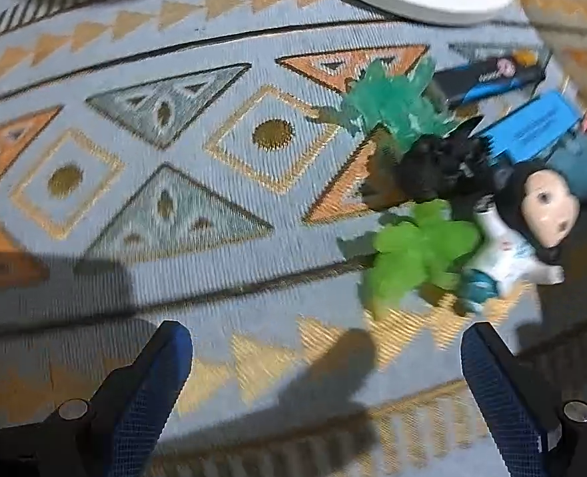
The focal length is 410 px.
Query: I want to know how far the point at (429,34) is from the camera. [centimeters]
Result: 20.7 cm
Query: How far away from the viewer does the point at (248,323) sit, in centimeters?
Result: 15.7 cm
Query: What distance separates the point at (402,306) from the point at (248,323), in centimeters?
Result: 6.2 cm
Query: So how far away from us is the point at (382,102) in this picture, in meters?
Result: 0.171 m
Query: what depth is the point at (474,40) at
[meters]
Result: 0.209 m
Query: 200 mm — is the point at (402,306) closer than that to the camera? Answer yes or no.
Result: yes
